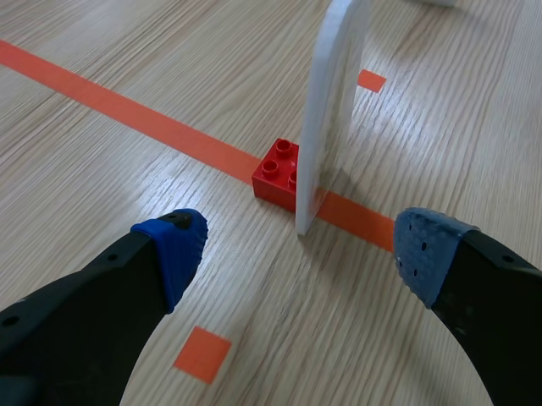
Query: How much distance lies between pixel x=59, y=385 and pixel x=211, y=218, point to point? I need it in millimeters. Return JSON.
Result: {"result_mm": 125}
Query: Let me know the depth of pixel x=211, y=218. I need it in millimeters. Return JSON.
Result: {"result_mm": 189}
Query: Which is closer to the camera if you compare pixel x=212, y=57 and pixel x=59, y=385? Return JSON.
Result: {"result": "pixel x=59, y=385"}
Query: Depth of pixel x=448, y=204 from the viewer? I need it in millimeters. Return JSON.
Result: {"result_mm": 196}
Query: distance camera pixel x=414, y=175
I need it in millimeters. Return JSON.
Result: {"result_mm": 206}
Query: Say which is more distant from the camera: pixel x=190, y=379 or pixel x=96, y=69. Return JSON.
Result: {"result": "pixel x=96, y=69"}
